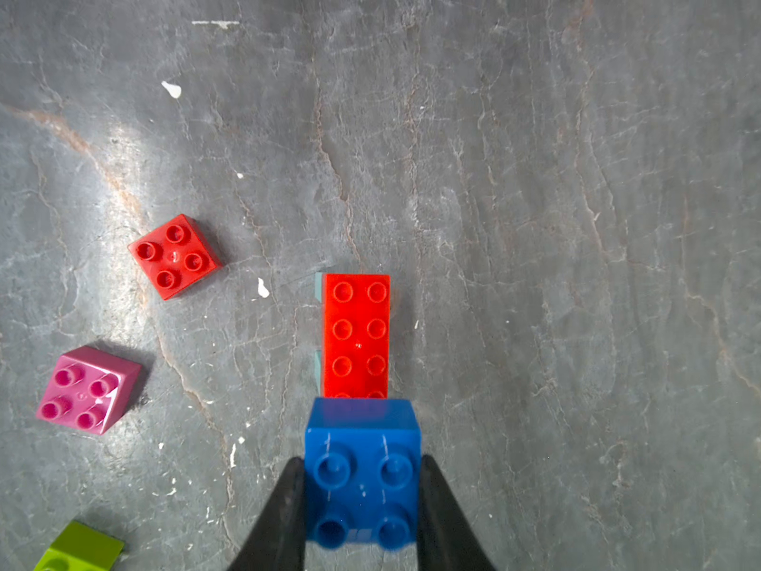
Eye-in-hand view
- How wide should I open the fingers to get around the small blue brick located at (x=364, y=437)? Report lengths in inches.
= 1.2
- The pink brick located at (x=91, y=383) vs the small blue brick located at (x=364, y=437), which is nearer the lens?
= small blue brick
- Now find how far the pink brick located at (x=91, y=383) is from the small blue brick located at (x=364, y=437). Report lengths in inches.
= 6.1
